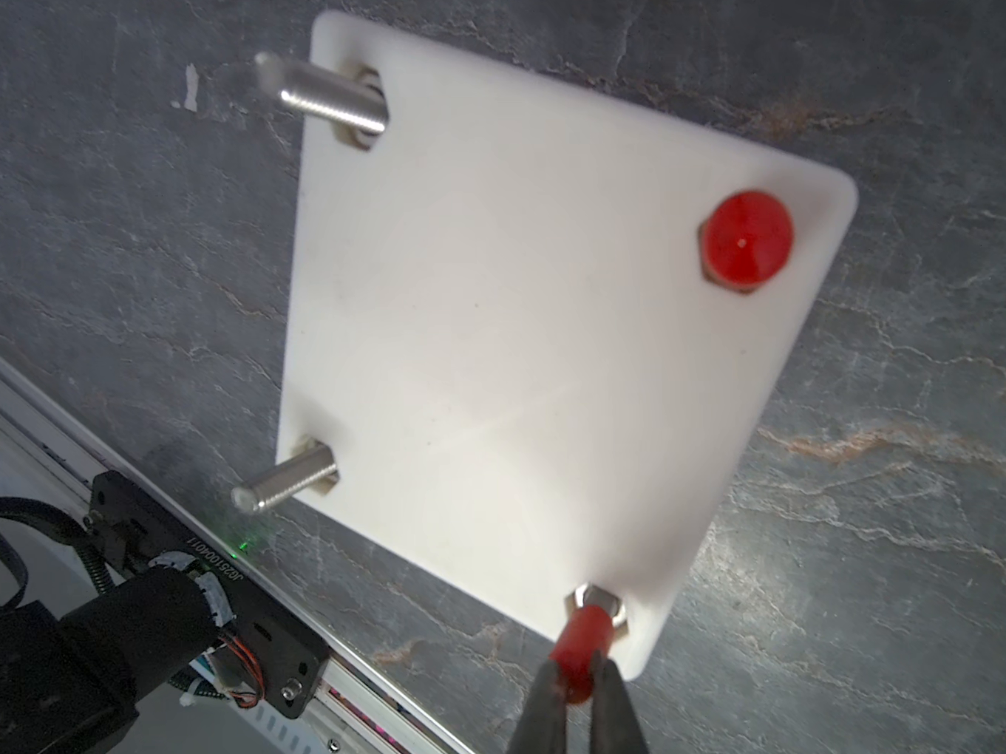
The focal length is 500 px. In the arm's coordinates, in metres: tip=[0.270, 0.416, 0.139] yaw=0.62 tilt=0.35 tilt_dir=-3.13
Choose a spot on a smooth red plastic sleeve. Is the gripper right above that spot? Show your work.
Smooth red plastic sleeve: at (585, 632)
Where the gripper would land: (577, 686)
Error right in the image ≈ 0.000 m
Error up in the image ≈ 0.006 m
Image right, in the arm's axes = (cos(yaw), sin(yaw)) = (cos(0.62), sin(0.62)) = (0.814, 0.581)
Image up, in the arm's axes = (-sin(yaw), cos(yaw)) = (-0.581, 0.814)
Move = error right · image right + error up · image up = 0.000 · (0.814, 0.581) + 0.006 · (-0.581, 0.814) = (-0.003, 0.005) m
Target = tip + move = (0.270, 0.416) + (-0.003, 0.005) = (0.267, 0.421) m
Distance to move = √((-0.003)² + 0.005²) = 0.006 m
Lined up (within 0.02 m)? 0.006 < 0.02, so yes
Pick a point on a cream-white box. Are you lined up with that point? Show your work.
Cream-white box: at (513, 325)
Where the gripper would land: (577, 686)
Error right in the image ≈ -0.018 m
Error up in the image ≈ 0.063 m
Image right, in the arm's axes = (cos(yaw), sin(yaw)) = (cos(0.62), sin(0.62)) = (0.814, 0.581)
Image up, in the arm's axes = (-sin(yaw), cos(yaw)) = (-0.581, 0.814)
Move = error right · image right + error up · image up = -0.018 · (0.814, 0.581) + 0.063 · (-0.581, 0.814) = (-0.051, 0.041) m
Target = tip + move = (0.270, 0.416) + (-0.051, 0.041) = (0.219, 0.457) m
Distance to move = √((-0.051)² + 0.041²) = 0.065 m
Lined up (within 0.02 m)? 0.065 ≥ 0.02, so no
